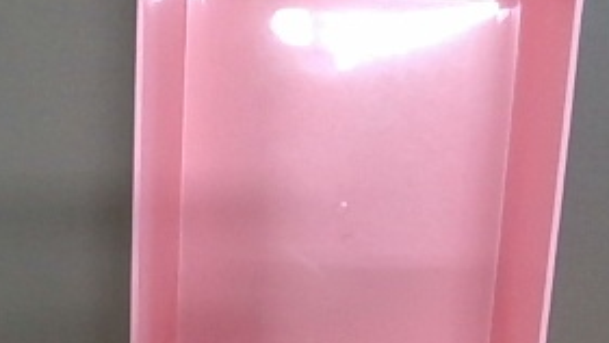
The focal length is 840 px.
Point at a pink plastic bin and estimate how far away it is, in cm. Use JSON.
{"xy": [354, 105], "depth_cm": 55.8}
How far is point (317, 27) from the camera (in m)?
0.550
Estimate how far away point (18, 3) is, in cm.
55.2
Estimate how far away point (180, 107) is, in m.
0.557
